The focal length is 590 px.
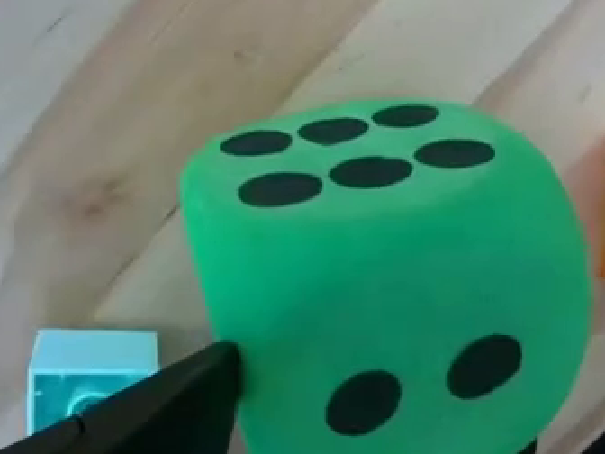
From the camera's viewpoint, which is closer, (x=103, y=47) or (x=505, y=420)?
(x=505, y=420)

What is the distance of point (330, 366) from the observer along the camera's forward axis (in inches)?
4.19

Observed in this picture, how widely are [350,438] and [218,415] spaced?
3.0 cm

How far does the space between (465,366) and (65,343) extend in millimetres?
114

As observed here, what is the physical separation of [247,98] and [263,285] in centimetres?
7.3

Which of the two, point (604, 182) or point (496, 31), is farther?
point (604, 182)

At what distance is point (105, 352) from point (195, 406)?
0.297 feet

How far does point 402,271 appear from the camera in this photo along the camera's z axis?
4.04 inches

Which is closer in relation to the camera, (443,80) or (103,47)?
(103,47)

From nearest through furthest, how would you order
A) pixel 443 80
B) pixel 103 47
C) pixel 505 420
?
1. pixel 505 420
2. pixel 103 47
3. pixel 443 80

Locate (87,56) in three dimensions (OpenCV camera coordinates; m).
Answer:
(-0.051, -0.041, 0.150)

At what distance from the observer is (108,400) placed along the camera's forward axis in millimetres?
82

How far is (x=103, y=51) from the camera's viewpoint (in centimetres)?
15.1

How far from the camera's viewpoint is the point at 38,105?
0.153 meters

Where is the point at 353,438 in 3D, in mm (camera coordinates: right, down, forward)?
(10, 42, 114)

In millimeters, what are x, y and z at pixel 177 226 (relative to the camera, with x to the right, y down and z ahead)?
(-35, 0, 174)

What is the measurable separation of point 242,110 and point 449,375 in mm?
91

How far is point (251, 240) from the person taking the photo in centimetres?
10.7

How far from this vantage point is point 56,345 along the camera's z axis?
6.67 inches

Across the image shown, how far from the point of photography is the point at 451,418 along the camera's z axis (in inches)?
4.61

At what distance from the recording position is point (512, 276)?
0.109 meters

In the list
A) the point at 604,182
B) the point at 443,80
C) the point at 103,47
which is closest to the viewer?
the point at 103,47
